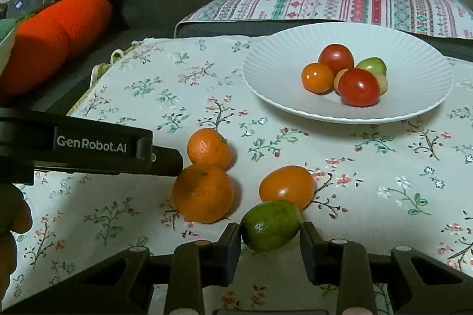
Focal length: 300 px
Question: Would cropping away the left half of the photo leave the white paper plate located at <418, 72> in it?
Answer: yes

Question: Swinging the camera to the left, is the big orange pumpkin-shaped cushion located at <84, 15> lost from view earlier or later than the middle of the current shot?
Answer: later

